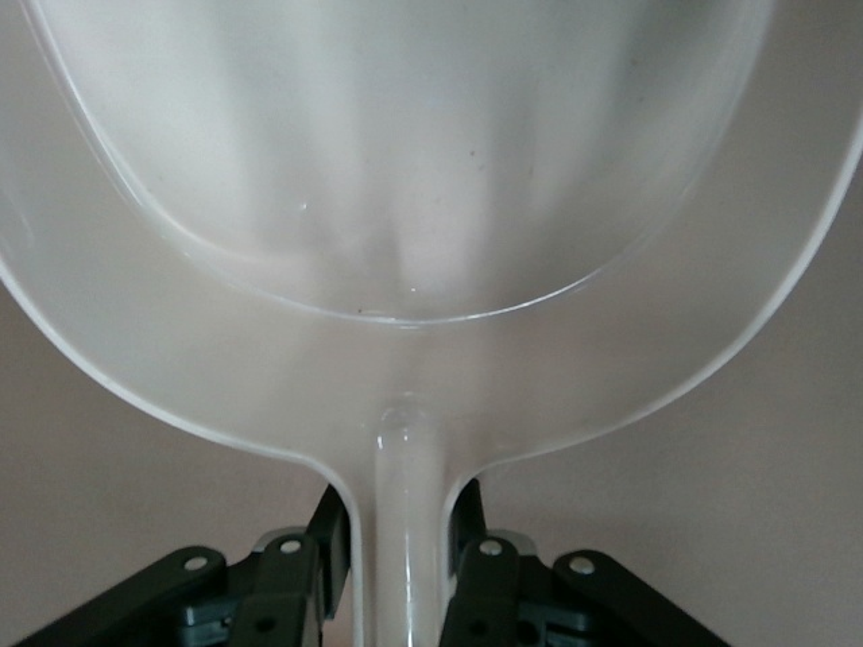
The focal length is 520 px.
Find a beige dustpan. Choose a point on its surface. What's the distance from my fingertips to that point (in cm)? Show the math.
Where the fingertips would meet: pixel (402, 526), depth ≈ 16.4 cm
Beige dustpan: pixel (405, 163), depth ≈ 16.2 cm
Forward = object depth - fingertip depth = 16.2 - 16.4 = -0.2 cm
Right of the fingertips ≈ 0.1 cm
Down from the fingertips ≈ -11.4 cm
Straight-line distance = √(forward² + right² + down²) = √((-0.2)² + 0.1² + (-11.4)²) = 11.4 cm
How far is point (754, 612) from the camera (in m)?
0.252
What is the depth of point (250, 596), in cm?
9.5
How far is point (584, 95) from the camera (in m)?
0.152
